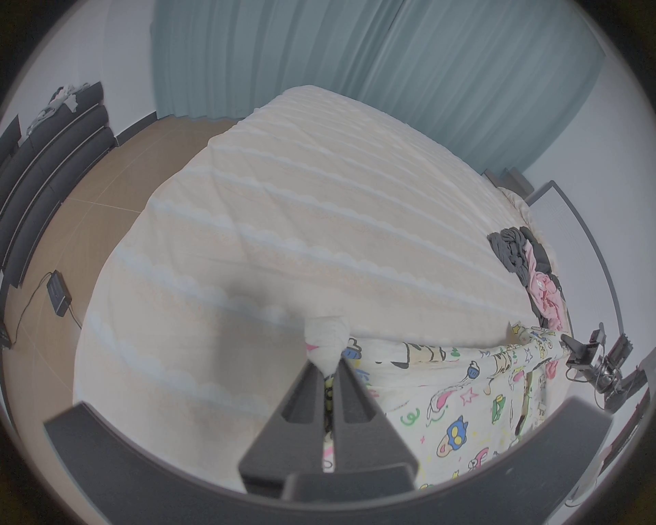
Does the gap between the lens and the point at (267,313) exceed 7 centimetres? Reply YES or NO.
YES
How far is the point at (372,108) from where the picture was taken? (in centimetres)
71.6 centimetres.
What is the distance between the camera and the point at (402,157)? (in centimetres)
Roughly 42.4 centimetres from the viewpoint.
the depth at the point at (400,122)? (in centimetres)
About 74.8 centimetres from the camera.
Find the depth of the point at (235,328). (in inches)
The point at (235,328) sits about 5.2 inches away.
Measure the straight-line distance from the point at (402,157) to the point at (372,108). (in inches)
Estimated: 22.7 inches.
